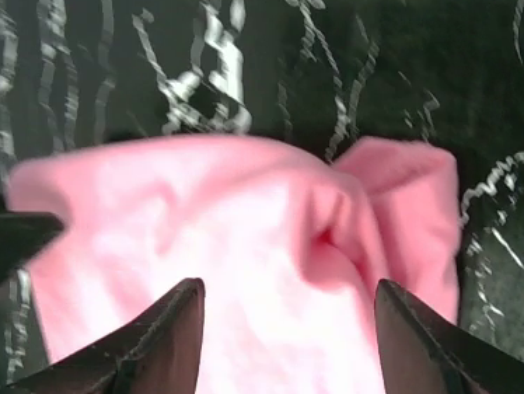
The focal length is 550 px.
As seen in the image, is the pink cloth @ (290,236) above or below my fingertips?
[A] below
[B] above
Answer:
B
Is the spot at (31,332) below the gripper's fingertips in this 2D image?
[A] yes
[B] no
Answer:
A
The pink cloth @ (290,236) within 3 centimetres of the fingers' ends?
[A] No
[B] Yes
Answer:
A
